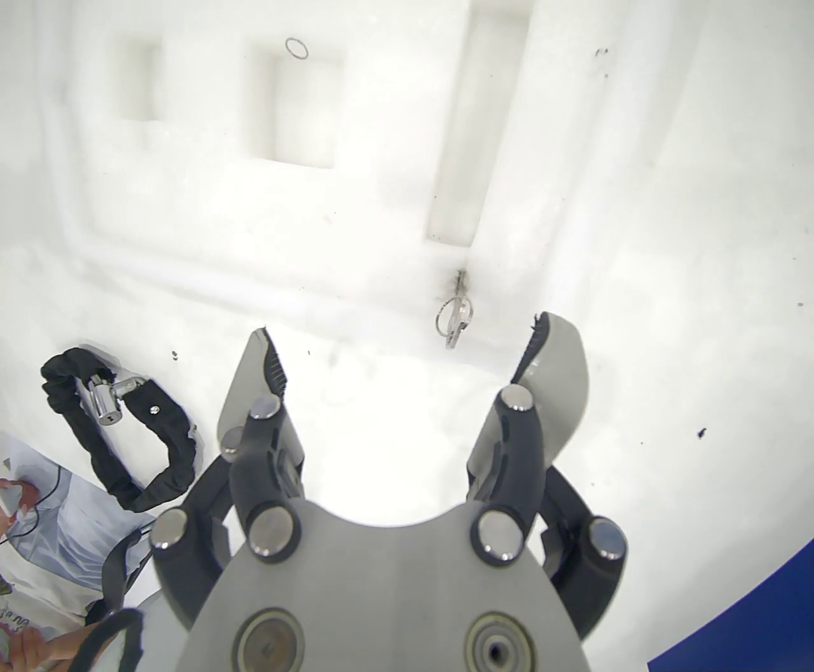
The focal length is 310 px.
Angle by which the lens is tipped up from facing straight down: 27 degrees
